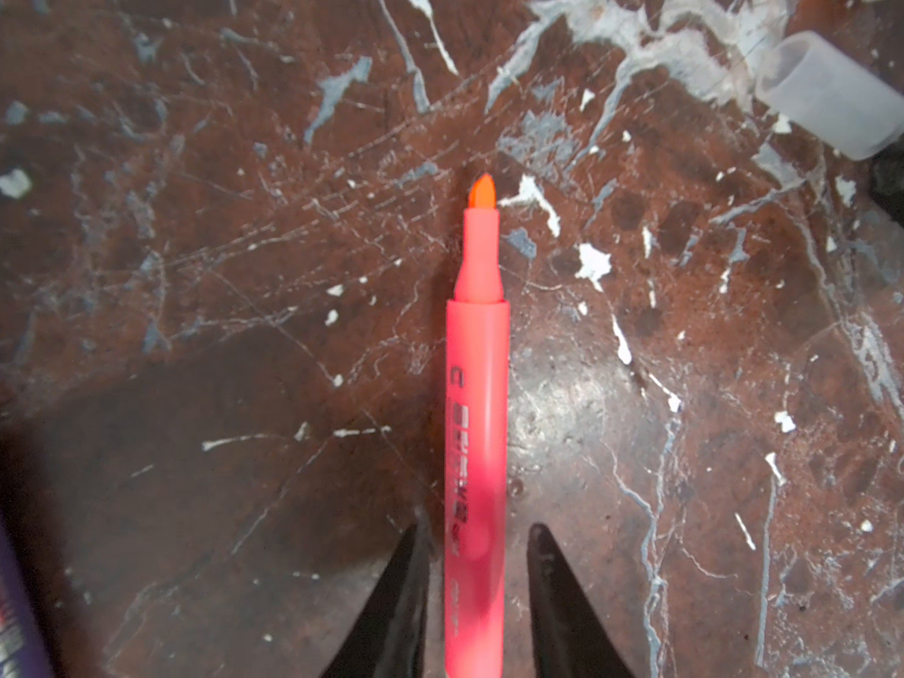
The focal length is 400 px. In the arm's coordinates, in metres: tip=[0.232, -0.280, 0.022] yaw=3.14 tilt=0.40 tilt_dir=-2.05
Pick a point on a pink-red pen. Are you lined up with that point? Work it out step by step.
Pink-red pen: pixel (475, 427)
Spot straight below the gripper: (474, 549)
Offset right in the picture ~ 0.000 m
Offset up in the picture ~ 0.027 m
Picture right, in the arm's axes = (cos(yaw), sin(yaw)) = (cos(3.14), sin(3.14)) = (-1.000, 0.002)
Picture up, in the arm's axes = (-sin(yaw), cos(yaw)) = (-0.002, -1.000)
Move = offset right * picture right + offset up * picture up = 0.000 * (-1.000, 0.002) + 0.027 * (-0.002, -1.000) = (0.000, -0.027) m
New position = tip + move = (0.232, -0.280) + (0.000, -0.027) = (0.232, -0.307) m
Length of the move = sqrt(0.000**2 + (-0.027)**2) = 0.027 m
Lined up (within 0.02 m)? 0.027 >= 0.02, so no
